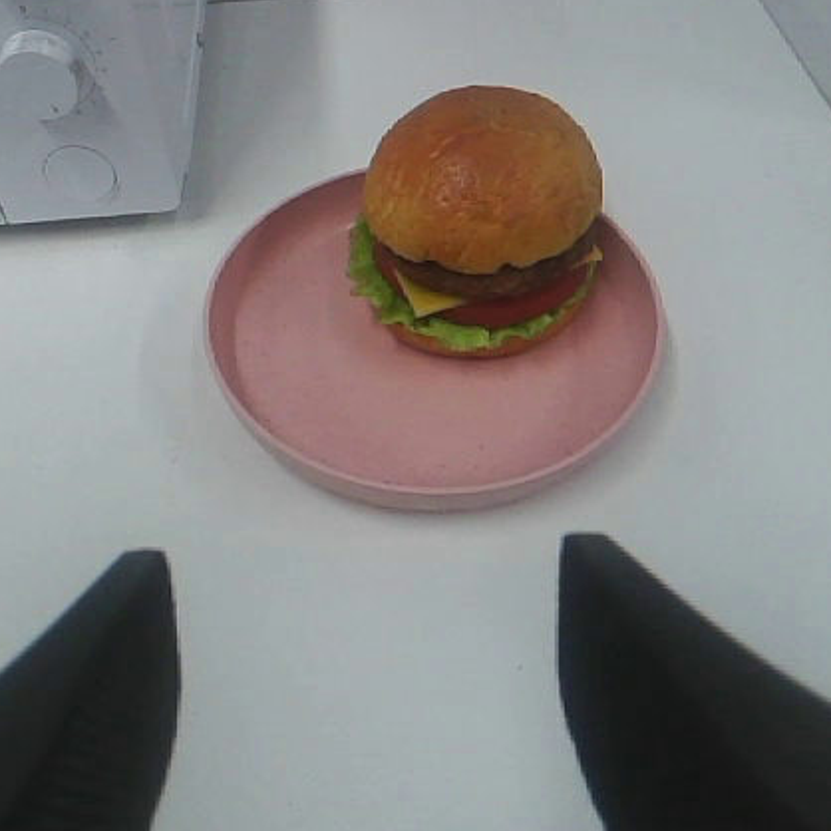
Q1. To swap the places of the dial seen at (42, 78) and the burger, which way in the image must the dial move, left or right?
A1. right

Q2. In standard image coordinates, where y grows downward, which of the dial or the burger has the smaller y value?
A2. the dial

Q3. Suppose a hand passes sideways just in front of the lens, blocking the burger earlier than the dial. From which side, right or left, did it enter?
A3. right

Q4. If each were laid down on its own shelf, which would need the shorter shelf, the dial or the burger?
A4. the dial

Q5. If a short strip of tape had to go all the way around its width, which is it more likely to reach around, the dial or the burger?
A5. the dial

